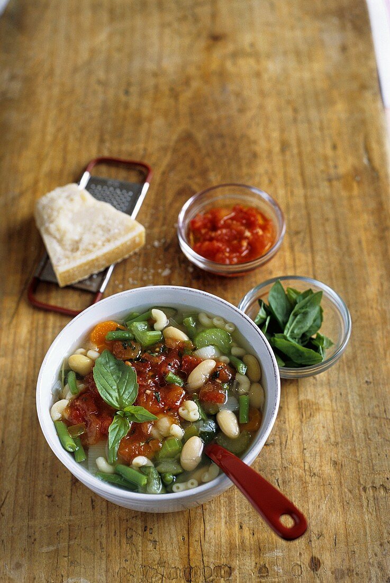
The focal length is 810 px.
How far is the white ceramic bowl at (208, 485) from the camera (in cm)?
51.9
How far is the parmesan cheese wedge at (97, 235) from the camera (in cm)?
64.6
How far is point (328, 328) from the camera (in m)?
0.59
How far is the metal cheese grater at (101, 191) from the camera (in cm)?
68.8
